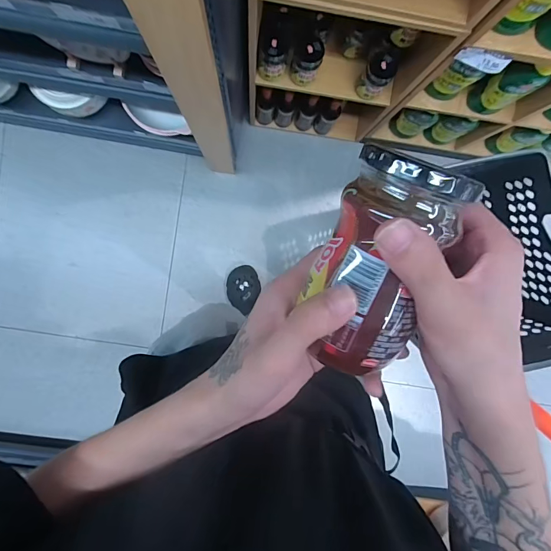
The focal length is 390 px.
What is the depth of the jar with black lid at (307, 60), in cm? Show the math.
Opposite edges: (317, 36), (295, 84)
Physical size ≈ 12.6 cm
Size in the image = √((317 - 295)² + (84 - 36)²) = 53 px
Distance from the camera = focal length · physical size / size in the image = 390 · 12.6 / 53 = 92.7 cm
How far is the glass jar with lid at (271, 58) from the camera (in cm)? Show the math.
Opposite edges: (275, 37), (269, 80)
Physical size ≈ 10.6 cm
Size in the image = √((275 - 269)² + (80 - 37)²) = 43 px
Distance from the camera = focal length · physical size / size in the image = 390 · 10.6 / 43 = 96.1 cm
